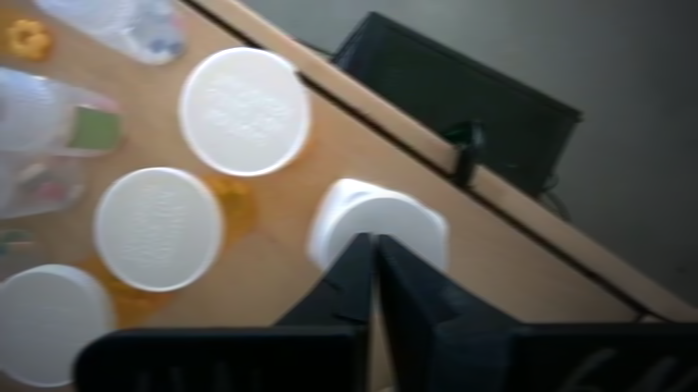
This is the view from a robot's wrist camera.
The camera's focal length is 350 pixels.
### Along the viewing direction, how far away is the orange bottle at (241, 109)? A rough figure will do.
Approximately 12 centimeters.

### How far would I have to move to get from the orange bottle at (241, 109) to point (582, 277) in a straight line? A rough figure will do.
The distance is about 19 centimeters.

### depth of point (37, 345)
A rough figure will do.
Point (37, 345) sits about 13 centimeters away.

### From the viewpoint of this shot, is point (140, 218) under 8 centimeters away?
Nope

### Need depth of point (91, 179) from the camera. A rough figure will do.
The camera is 19 centimeters from point (91, 179).

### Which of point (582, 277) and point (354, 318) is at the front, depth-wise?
Point (354, 318), it seems.

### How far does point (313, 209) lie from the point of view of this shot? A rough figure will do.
It's roughly 19 centimeters from the lens.

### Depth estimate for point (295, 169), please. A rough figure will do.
It's about 19 centimeters away.

